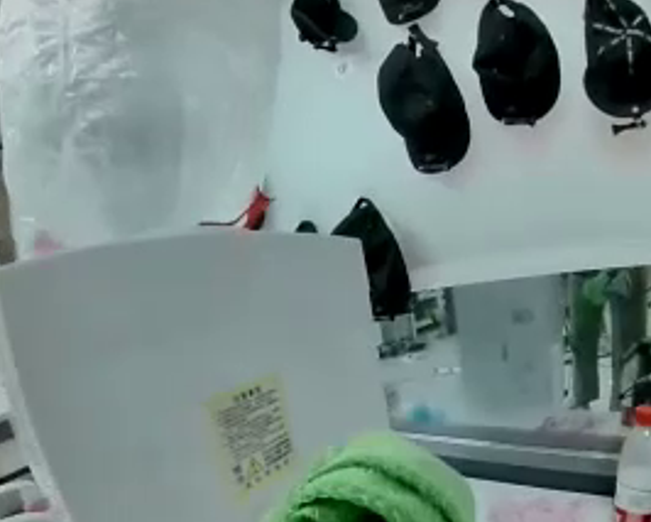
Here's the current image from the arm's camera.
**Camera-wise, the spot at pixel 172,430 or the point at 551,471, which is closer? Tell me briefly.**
The spot at pixel 172,430 is in front.

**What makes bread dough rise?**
Yeast

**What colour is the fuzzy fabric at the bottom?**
Bright green

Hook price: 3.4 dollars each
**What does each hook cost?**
3.4 dollars

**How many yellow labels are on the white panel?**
One

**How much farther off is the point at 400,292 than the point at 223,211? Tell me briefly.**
Roughly 43.2 cm.

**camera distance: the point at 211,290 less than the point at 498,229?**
Yes

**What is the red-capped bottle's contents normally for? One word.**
Drinking

